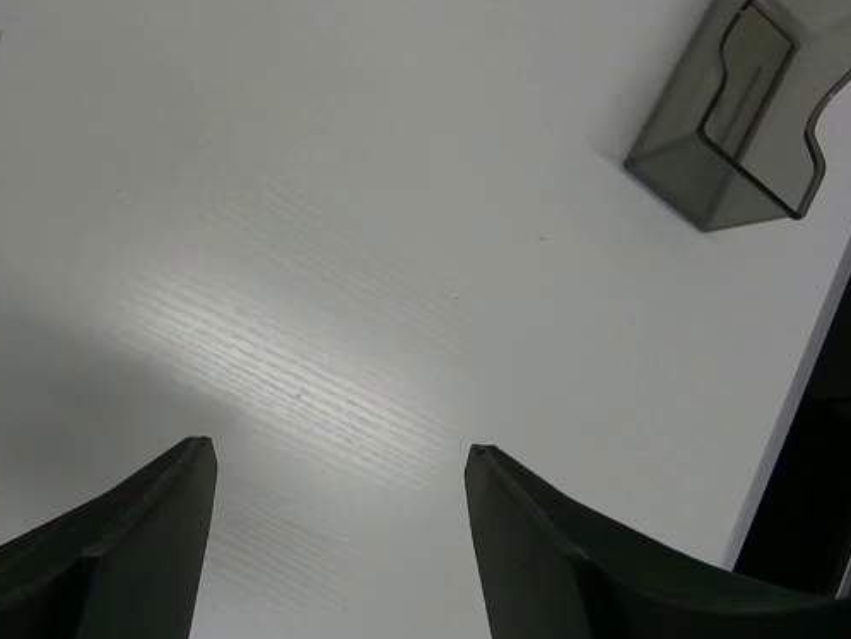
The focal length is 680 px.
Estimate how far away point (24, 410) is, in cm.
30.8
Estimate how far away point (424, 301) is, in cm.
36.2
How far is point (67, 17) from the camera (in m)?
0.313
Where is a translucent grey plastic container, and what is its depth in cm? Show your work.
Pixel: (810, 11)
Edges: (694, 34), (826, 105)
Size in pixels = sqrt((826 - 694)**2 + (105 - 34)**2) = 150 px
Physical size ~ 8.6 cm
Depth = focal length * physical size / size in pixels = 680 * 8.6 / 150 = 39.0 cm
